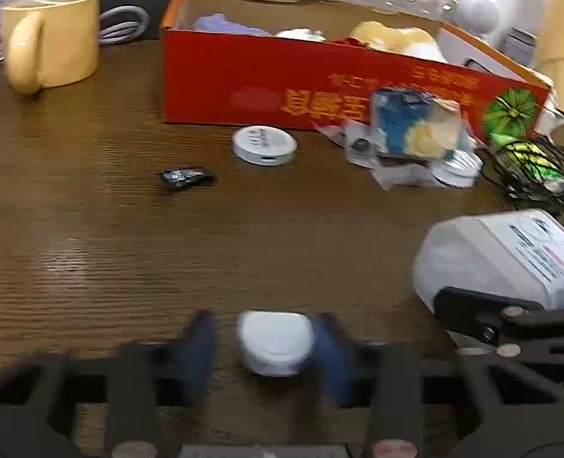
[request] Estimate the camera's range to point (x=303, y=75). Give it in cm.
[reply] About 28.6 cm.
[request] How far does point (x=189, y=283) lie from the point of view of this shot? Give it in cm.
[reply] About 19.0 cm.
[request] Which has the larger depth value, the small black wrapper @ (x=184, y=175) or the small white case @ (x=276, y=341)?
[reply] The small black wrapper.
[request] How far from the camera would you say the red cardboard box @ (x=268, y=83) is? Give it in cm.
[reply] About 28.6 cm.
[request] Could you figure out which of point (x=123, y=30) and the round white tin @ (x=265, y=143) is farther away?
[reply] Point (x=123, y=30).
